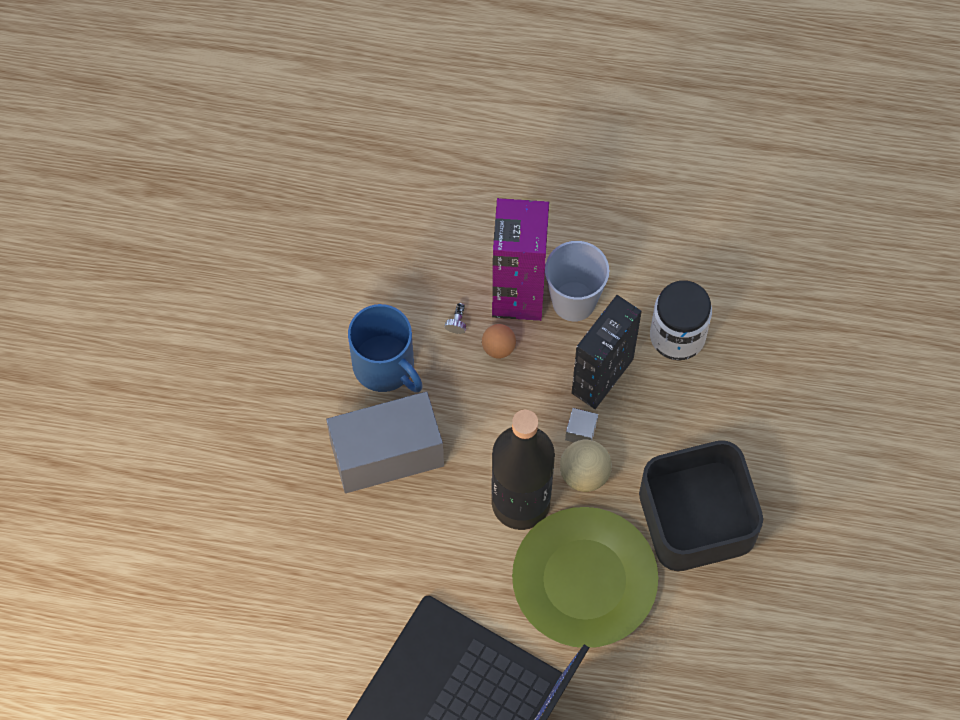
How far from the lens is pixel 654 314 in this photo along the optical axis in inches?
114.52

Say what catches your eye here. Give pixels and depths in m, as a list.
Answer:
- cube (581, 425): 2.907 m
- bolt (456, 321): 2.966 m

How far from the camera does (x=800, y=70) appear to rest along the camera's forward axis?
313.6 cm

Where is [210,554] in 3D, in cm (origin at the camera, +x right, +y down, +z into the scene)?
(-34.4, 24.8, 287.9)

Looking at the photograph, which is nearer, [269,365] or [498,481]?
[498,481]

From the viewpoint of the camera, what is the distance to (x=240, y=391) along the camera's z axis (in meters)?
2.96

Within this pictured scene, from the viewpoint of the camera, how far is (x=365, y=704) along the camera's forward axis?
2.80 metres

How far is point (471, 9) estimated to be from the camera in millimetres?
3172

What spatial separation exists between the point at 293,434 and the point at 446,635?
1.109 ft

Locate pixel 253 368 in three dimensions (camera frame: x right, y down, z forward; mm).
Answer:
(-298, 11, 2973)

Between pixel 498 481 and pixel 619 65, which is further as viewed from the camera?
pixel 619 65

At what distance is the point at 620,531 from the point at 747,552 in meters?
0.16

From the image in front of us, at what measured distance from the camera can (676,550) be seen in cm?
280.3

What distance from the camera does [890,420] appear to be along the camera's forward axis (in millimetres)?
2946

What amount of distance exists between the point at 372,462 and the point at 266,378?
0.744 ft

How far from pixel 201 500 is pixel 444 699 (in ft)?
1.35

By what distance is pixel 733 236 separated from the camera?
3043 mm
